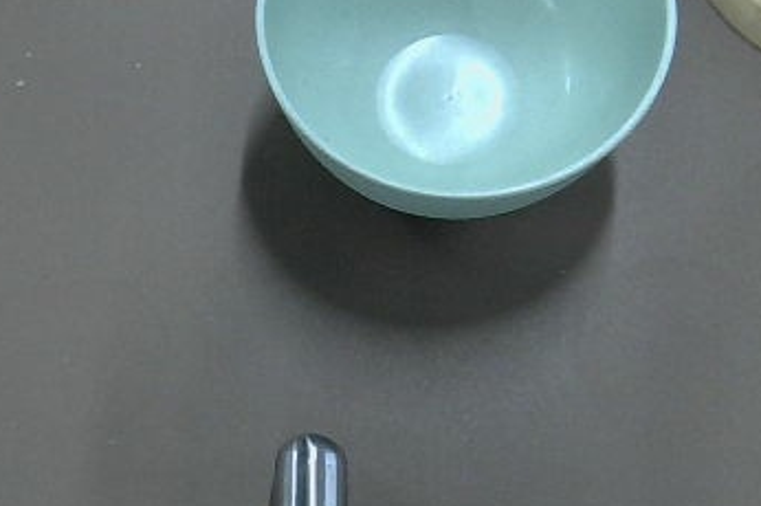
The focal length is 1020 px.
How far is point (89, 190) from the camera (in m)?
0.383
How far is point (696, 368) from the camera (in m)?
0.350
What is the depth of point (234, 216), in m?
0.376
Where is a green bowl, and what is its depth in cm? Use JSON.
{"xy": [467, 38], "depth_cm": 37.8}
